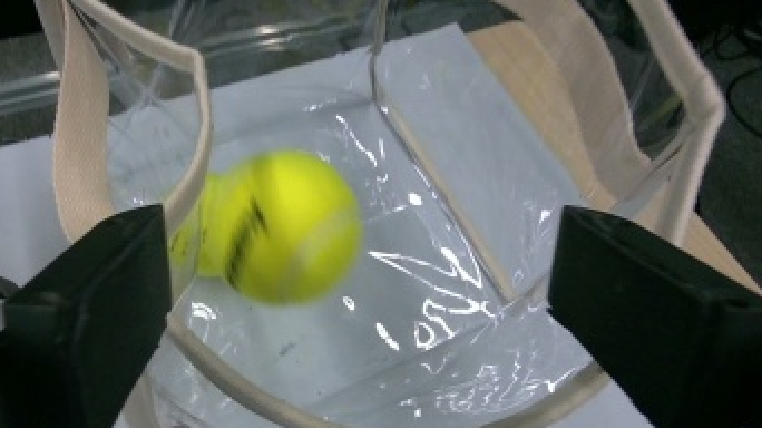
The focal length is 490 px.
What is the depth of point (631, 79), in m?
0.195
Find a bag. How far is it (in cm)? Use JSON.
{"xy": [473, 65], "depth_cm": 43.3}
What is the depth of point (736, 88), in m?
1.306
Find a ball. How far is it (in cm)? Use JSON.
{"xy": [259, 232], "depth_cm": 30.7}
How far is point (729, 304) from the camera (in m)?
0.062
